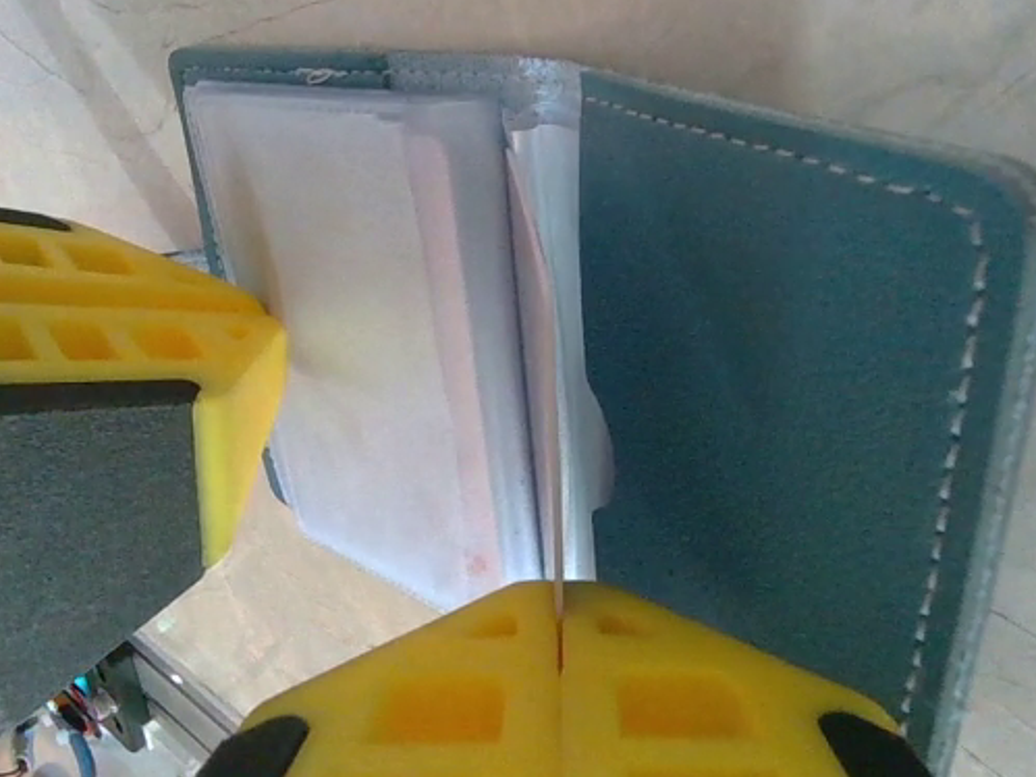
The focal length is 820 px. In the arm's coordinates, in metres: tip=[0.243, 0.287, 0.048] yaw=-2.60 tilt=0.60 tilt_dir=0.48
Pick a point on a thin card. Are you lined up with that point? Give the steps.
Thin card: at (559, 524)
Going straight down, the gripper lands at: (678, 493)
Offset right in the picture ≈ -0.018 m
Offset up in the picture ≈ -0.011 m
Picture right, in the arm's axes = (cos(yaw), sin(yaw)) = (cos(-2.60), sin(-2.60)) = (-0.857, -0.516)
Picture up, in the arm's axes = (-sin(yaw), cos(yaw)) = (0.516, -0.857)
Move = offset right × picture right + offset up × picture up = -0.018 × (-0.857, -0.516) + (-0.011) × (0.516, -0.857) = (0.010, 0.019) m
Target = tip + move = (0.243, 0.287) + (0.010, 0.019) = (0.253, 0.306) m
Distance to move = √(0.010² + 0.019²) = 0.021 m
Lined up (within 0.02 m)? 0.021 ≥ 0.02, so no
